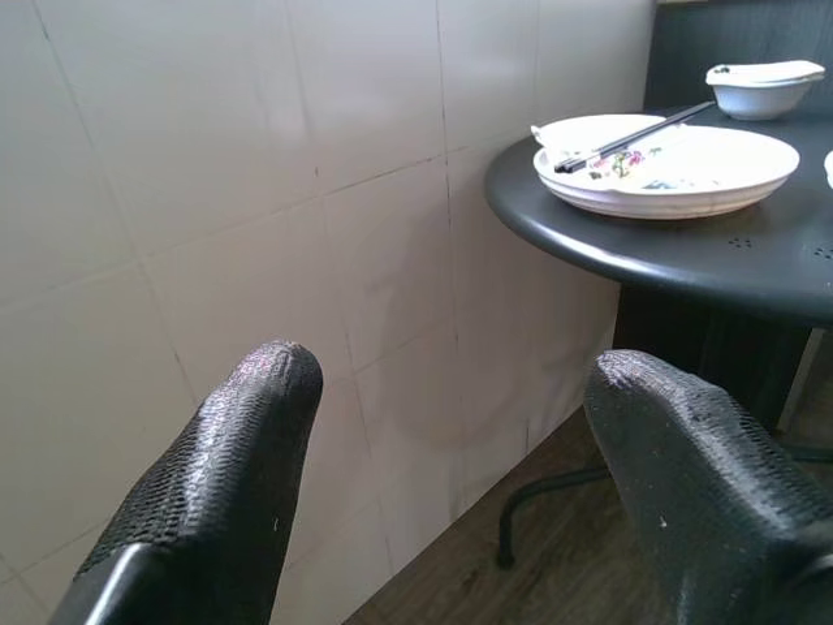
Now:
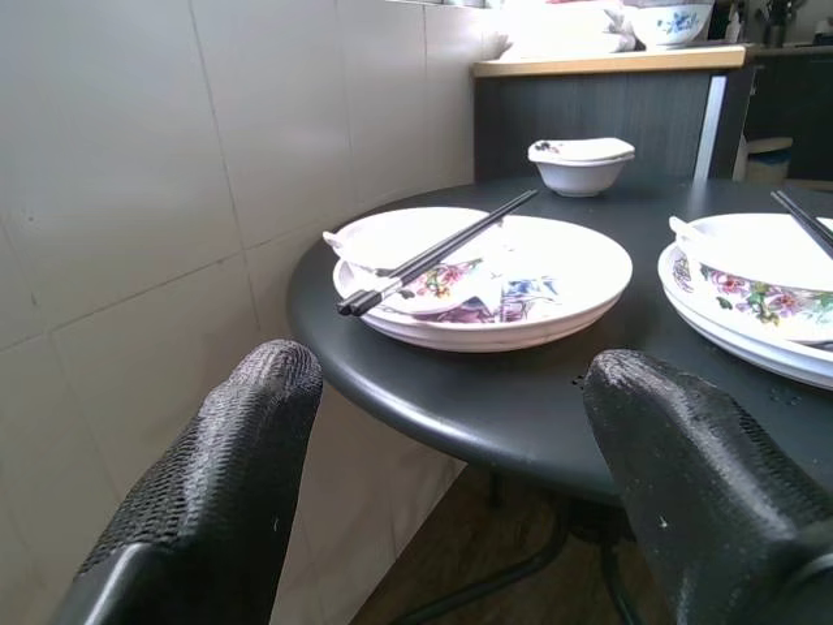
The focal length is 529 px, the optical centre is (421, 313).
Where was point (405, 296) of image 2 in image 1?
[593, 177]
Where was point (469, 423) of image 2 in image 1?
[644, 261]
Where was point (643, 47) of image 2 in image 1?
out of view
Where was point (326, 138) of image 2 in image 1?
[517, 60]
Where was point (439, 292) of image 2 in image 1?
[622, 174]
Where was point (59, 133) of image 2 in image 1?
[341, 46]
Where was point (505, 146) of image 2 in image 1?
[680, 75]
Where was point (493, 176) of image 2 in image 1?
[665, 105]
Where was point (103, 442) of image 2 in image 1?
[342, 285]
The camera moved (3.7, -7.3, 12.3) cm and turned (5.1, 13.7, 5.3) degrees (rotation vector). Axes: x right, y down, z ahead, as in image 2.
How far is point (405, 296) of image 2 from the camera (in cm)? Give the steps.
In image 1: (593, 177)
Lens distortion: small
Corrected for the turn = (593, 177) rotated by (-5.1, -13.7, -5.3) degrees = (449, 222)
Shift in y = 222 - 296 = -74 px
Pixels from centre = 222 - 313 = -91 px
Depth = (focal length * move down - pixels from centre * move ahead) / shift = (529 * (-7.3) - (-91) * 12.3) / (-74) = (-3861.7 - (-1119.3)) / (-74) = -2742.4 / (-74) = 37.1 cm
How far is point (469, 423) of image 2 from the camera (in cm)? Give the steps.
In image 1: (644, 261)
Lens distortion: small
Corrected for the turn = (644, 261) rotated by (-5.1, -13.7, -5.3) degrees = (502, 297)
Shift in y = 297 - 423 = -126 px
Pixels from centre = 297 - 313 = -16 px
Depth = (focal length * move down - pixels from centre * move ahead) / shift = (529 * (-7.3) - (-16) * 12.3) / (-126) = (-3861.7 - (-196.8)) / (-126) = -3664.9 / (-126) = 29.1 cm
